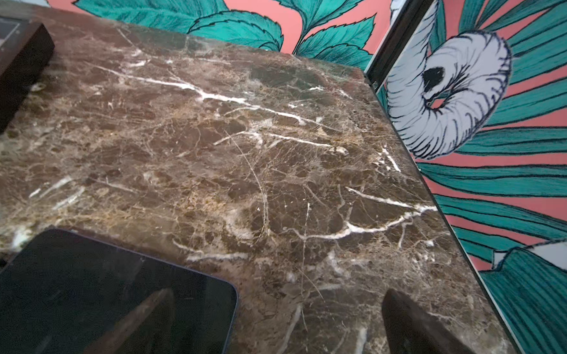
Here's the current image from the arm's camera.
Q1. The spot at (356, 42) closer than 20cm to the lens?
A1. Nope

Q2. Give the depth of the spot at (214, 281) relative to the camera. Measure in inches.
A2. ~6.1in

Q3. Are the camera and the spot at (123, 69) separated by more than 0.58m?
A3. Nope

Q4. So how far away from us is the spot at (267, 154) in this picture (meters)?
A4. ~0.248m

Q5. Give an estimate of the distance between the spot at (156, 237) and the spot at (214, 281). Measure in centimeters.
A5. ~6.0cm

